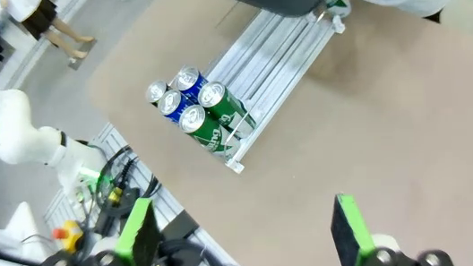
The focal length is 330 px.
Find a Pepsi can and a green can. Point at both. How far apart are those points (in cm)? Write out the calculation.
Pepsi can: at (173, 102), depth ≈ 56.9 cm
Green can: at (196, 124), depth ≈ 52.1 cm
Gap across the image ≈ 6.1 cm
Depth gap = 56.9 - 52.1 = 4.8 cm
Distance = √(gap across the image² + depth gap²) = √(6.1² + 4.8²) = 7.8 cm
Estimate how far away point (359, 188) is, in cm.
50.0
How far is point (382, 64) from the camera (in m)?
0.595
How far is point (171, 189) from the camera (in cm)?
65.5
